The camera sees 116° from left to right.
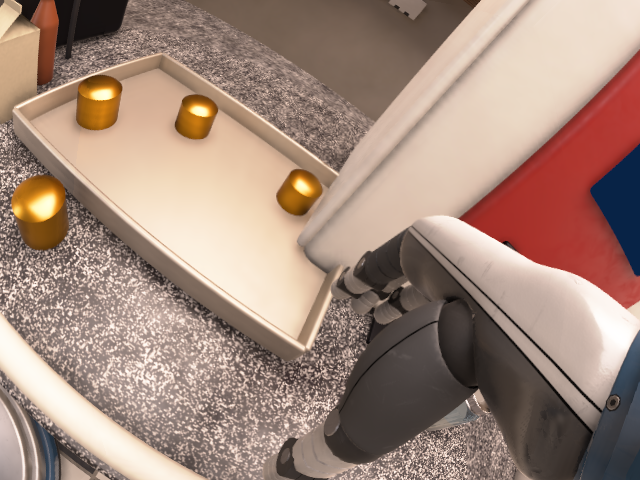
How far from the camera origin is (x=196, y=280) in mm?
374

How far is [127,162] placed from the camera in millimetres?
451

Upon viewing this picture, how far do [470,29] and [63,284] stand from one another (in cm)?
64.3

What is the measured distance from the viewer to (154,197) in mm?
447

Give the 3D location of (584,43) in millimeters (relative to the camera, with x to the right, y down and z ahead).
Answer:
(288, -214, 210)

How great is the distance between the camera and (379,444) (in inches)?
4.07

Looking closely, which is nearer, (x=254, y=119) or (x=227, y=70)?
(x=254, y=119)

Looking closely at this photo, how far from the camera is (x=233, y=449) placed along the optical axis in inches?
12.57

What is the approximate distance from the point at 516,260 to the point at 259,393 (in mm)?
382

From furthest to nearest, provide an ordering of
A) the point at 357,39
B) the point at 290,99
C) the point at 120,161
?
the point at 357,39, the point at 290,99, the point at 120,161

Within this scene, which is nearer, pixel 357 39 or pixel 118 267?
pixel 118 267

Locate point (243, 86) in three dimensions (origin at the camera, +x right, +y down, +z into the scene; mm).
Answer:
(-218, -437, 810)

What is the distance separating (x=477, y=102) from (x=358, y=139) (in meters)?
0.703

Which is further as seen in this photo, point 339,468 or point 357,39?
point 357,39

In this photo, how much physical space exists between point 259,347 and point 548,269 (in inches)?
15.93

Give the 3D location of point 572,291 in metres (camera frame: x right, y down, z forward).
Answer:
(0.068, 0.014, 0.065)

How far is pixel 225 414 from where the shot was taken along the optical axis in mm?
342

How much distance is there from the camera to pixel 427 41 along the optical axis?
4.473ft

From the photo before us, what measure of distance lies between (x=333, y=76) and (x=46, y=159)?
1.616 m

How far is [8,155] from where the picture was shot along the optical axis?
329 mm

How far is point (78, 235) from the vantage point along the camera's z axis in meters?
0.356

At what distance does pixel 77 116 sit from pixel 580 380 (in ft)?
2.188

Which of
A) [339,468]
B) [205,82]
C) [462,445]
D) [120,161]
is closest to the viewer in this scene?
[339,468]
